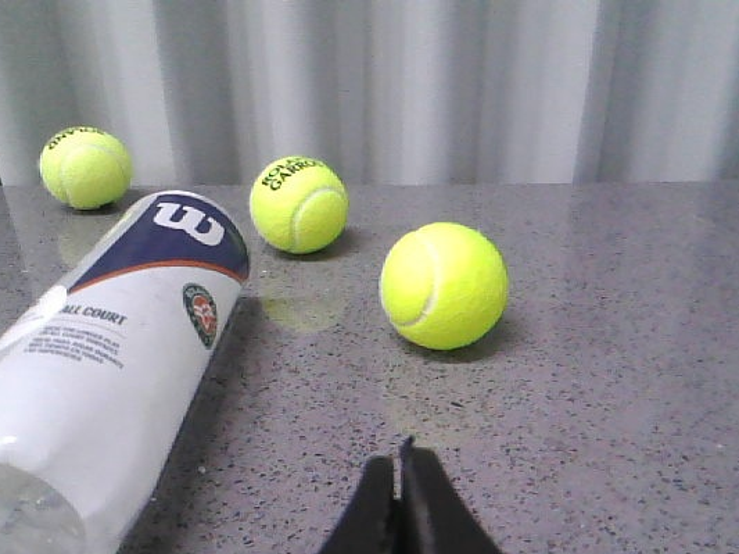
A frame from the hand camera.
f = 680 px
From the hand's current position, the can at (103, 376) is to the left.
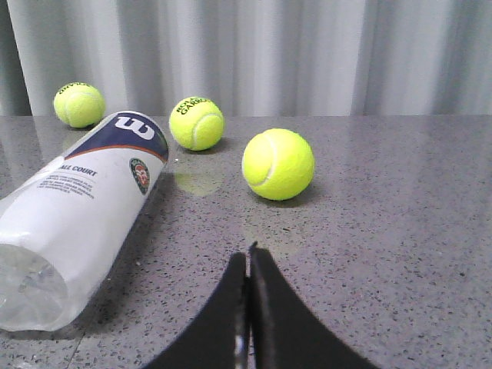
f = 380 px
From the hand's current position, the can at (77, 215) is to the left.
